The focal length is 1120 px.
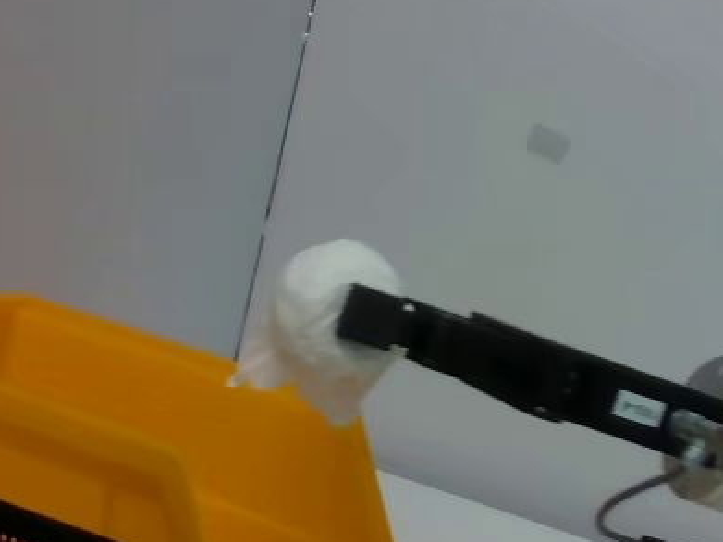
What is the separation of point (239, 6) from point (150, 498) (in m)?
0.457

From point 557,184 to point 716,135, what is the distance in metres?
0.112

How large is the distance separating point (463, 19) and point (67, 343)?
1.371 feet

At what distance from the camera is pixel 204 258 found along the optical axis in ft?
2.591

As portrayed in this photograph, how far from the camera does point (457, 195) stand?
0.822 metres

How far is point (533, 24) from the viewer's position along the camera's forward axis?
0.803 meters

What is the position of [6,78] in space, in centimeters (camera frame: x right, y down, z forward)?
(-17.2, -9.3, 55.8)

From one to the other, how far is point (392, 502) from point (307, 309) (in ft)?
1.226

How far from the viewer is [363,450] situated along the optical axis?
0.468 m

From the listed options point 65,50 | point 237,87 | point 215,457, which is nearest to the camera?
point 215,457

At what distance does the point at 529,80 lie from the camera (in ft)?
2.642

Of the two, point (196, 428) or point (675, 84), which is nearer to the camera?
point (196, 428)

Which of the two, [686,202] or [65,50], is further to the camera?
[686,202]

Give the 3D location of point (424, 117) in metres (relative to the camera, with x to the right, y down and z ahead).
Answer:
(0.046, -0.113, 0.827)

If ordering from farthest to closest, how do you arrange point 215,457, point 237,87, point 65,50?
point 237,87 > point 65,50 > point 215,457

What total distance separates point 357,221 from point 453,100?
11.3 centimetres

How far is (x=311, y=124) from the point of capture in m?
0.850

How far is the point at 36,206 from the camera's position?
602 millimetres

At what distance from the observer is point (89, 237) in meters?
0.654

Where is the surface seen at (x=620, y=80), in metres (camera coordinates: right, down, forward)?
(0.181, -0.133, 0.788)

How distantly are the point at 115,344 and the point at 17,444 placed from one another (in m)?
0.136

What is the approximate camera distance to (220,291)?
2.705 ft

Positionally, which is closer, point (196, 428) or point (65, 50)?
point (196, 428)
